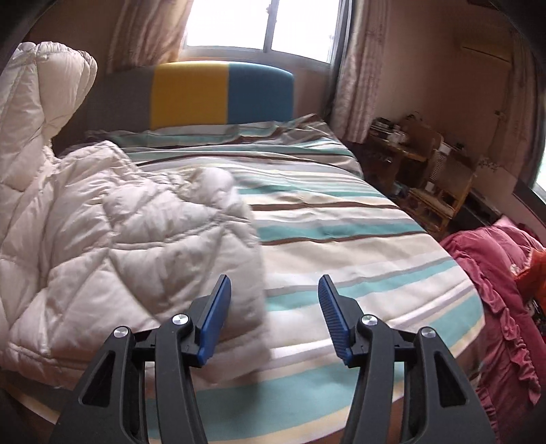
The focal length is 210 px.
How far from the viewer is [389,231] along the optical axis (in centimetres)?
30.9

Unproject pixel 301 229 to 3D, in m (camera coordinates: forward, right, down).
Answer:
(0.282, 0.038, -0.001)

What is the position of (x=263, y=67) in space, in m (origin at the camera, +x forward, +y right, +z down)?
(0.857, -0.053, -0.839)

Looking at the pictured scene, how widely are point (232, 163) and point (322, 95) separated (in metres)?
1.216

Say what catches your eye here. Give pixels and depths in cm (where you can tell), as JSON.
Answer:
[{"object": "striped bed cover", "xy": [341, 232], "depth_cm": 28.7}, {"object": "puffy beige quilted coat", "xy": [119, 239], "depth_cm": 13.4}, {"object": "red blanket", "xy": [494, 273]}]

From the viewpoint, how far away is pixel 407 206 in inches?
51.43

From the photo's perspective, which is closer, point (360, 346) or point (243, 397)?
point (360, 346)

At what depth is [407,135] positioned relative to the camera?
1420 mm

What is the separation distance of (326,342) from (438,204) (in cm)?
145.4

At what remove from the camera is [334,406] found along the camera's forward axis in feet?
0.350

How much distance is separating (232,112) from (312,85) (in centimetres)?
69.0

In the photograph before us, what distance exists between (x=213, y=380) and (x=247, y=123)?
1.037m

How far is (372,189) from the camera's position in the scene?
17.87 inches

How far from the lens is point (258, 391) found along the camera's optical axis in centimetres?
11.5

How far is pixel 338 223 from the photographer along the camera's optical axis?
302mm

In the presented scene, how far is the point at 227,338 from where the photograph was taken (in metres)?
0.111

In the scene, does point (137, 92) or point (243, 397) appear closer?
point (243, 397)

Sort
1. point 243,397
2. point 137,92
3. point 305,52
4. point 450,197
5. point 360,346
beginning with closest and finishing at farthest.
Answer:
point 360,346, point 243,397, point 137,92, point 305,52, point 450,197
